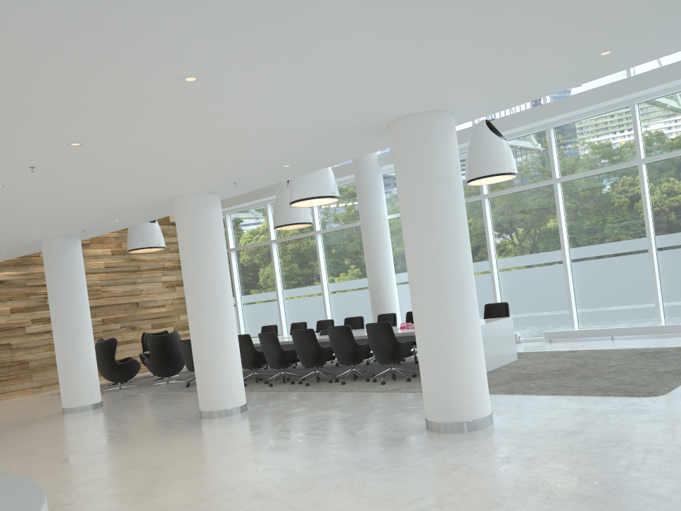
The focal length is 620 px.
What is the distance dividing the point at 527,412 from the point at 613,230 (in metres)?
6.66

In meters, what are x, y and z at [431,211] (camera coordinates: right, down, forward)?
(0.88, -0.42, 6.04)

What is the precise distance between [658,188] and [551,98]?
2.77 meters

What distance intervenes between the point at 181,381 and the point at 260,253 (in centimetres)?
518

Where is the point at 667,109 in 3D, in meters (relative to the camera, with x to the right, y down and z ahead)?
(5.76, -2.56, 11.17)

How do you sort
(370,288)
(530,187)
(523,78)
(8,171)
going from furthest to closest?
(370,288), (530,187), (8,171), (523,78)

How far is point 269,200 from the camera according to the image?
17.3 meters

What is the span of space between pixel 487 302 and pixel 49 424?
8.88 meters

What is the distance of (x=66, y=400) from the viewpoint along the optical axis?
10.8 meters

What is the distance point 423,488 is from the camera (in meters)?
4.38

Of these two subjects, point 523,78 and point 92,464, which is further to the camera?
point 92,464

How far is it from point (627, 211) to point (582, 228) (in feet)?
2.89

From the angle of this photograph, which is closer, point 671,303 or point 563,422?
point 563,422

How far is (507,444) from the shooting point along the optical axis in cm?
527

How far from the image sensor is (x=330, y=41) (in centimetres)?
417

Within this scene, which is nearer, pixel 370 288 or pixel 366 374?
pixel 366 374

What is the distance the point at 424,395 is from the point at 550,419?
1.23m

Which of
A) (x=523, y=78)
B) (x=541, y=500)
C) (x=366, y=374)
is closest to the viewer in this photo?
(x=541, y=500)

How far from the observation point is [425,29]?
13.7 feet

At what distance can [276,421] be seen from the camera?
7615 millimetres

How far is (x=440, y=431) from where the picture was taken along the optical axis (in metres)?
5.98

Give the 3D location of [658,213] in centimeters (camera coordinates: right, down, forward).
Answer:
(572, -75, 1131)

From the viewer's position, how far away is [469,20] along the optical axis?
412 centimetres
